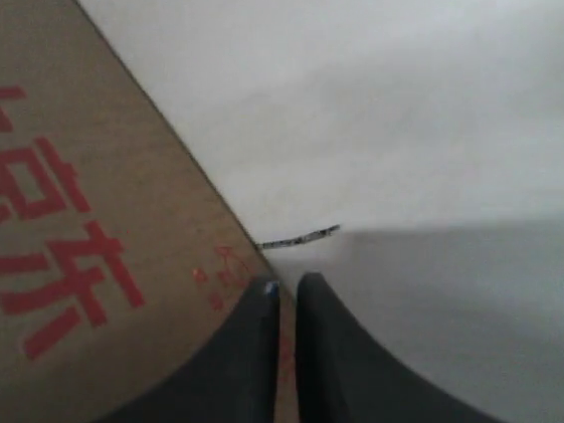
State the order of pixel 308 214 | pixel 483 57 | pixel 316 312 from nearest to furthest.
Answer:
pixel 316 312, pixel 483 57, pixel 308 214

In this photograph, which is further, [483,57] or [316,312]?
[483,57]

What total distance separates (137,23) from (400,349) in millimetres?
150

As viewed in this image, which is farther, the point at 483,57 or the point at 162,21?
the point at 162,21

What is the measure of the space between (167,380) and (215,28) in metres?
0.130

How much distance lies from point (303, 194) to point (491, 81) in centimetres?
6.5

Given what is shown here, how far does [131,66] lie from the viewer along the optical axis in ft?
0.640

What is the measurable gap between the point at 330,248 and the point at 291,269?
0.061ft

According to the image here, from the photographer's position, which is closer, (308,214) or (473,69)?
(473,69)

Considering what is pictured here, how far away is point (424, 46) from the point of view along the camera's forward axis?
0.130m

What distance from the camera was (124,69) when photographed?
0.190m

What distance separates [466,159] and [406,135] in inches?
0.68

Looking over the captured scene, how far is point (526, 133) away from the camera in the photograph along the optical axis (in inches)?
4.82

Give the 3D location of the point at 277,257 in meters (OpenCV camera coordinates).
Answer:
(-0.001, 0.016, 0.176)

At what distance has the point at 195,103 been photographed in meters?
0.181

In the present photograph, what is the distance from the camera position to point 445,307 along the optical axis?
0.144m

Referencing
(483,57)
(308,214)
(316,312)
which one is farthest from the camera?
(308,214)

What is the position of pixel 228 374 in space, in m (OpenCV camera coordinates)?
(-0.008, 0.024, 0.073)

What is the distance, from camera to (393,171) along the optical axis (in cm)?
14.3

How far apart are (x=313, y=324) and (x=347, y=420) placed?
0.107 ft

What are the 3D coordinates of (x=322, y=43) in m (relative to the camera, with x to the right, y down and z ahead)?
(0.012, -0.050, 0.146)

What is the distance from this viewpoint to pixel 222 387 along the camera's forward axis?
6.8 centimetres

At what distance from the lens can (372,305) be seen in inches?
6.23
